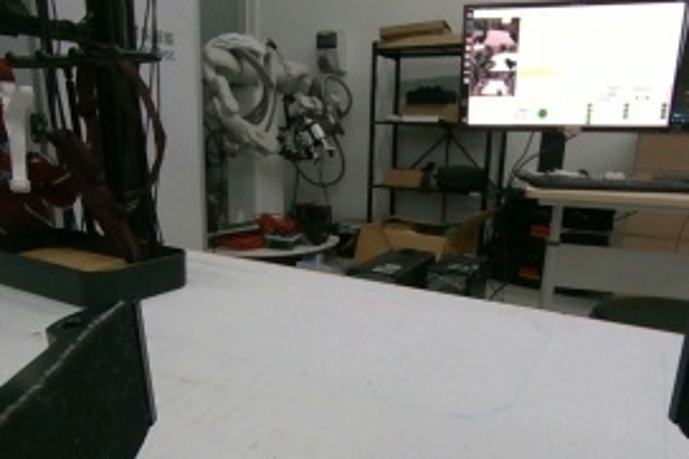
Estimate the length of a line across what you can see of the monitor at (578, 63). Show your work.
True size ≈ 59.3 cm
Opposite edges: (462, 63), (677, 63)
Size in pixels = 677 - 462 = 215 px
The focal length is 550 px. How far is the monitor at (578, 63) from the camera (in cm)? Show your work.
Distance from the camera = focal length × true size / size in pixels = 550 × 59.3 / 215 = 151.7 cm
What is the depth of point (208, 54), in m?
2.68
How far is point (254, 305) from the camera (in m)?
0.43
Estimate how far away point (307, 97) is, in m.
3.08
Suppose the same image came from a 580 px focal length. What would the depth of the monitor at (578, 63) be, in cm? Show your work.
Distance from the camera = focal length × true size / size in pixels = 580 × 59.3 / 215 = 160.0 cm
